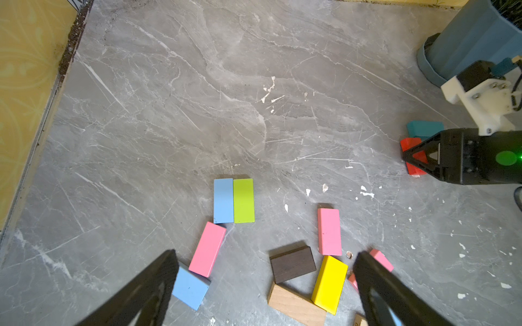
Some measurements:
Cropping steadily from the left border, which object starts losing pixels first: the yellow block @ (329, 283) or the pink block @ (204, 259)?
(1) the yellow block
(2) the pink block
2
From the camera's view, to catch the green block @ (243, 185) before it topples sideways into the yellow block @ (329, 283), put the support on its right or left side?
(1) right
(2) left
1
Trimming the picture strip by strip from its bottom, does the yellow block @ (329, 283) survive longer than the green block @ (243, 185)?
(1) no
(2) yes
1
